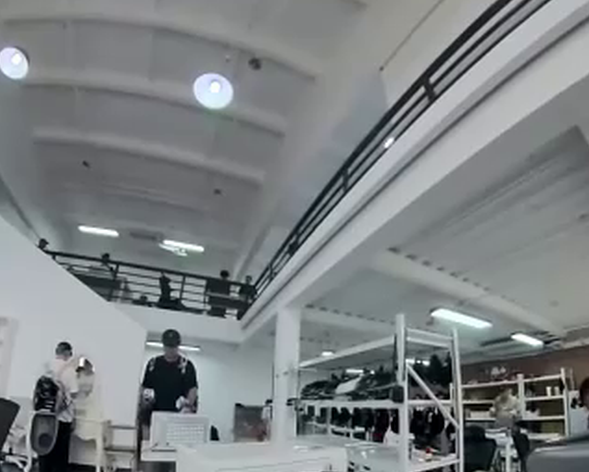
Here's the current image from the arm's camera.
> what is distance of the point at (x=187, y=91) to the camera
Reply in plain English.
Looks like 5.17 m.
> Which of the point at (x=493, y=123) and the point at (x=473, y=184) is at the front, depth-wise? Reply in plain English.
Looks like the point at (x=493, y=123).
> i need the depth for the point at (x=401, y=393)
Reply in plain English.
The point at (x=401, y=393) sits about 1.38 m away.
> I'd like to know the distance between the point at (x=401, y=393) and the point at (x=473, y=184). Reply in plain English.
My estimate is 1.38 m.
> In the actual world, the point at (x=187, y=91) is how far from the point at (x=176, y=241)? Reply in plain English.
About 4.51 m, straight-line.
